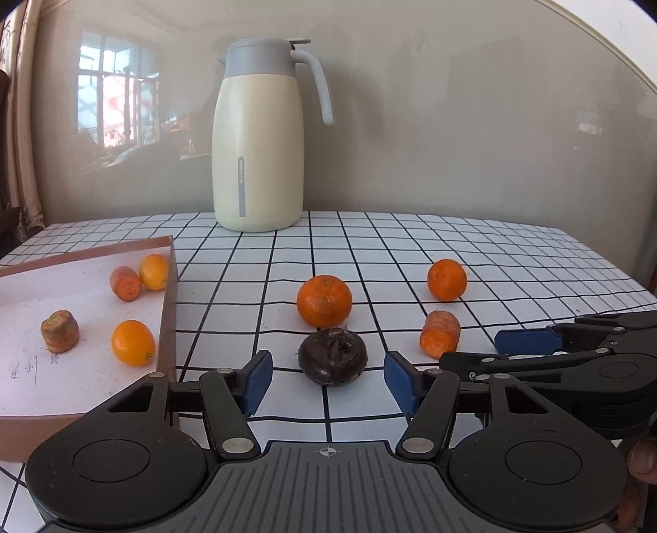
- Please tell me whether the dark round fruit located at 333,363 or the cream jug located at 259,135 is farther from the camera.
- the cream jug
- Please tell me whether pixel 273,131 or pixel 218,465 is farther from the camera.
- pixel 273,131
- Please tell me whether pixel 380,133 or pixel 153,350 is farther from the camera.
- pixel 380,133
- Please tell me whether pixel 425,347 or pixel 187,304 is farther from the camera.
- pixel 187,304
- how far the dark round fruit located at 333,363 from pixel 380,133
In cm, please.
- 44.4 cm
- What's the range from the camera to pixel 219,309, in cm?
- 25.3 cm
